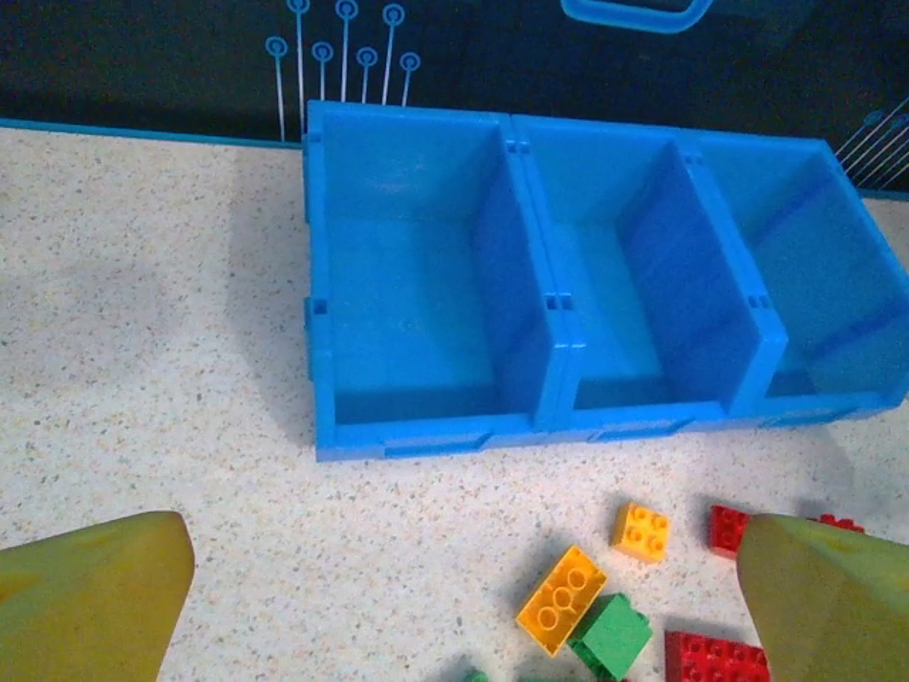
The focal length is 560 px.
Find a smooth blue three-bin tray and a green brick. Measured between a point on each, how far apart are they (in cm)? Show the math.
Smooth blue three-bin tray: at (531, 280), depth ≈ 36.7 cm
Green brick: at (607, 640), depth ≈ 33.8 cm
Difference across the image ≈ 22.8 cm
Depth difference = 36.7 - 33.8 = 2.9 cm
Straight-line distance = sqrt(difference across the image^2 + depth difference^2) = sqrt(22.8^2 + 2.9^2) = 23.0 cm
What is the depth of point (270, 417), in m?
0.392
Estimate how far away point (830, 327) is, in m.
0.497
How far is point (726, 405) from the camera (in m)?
0.405
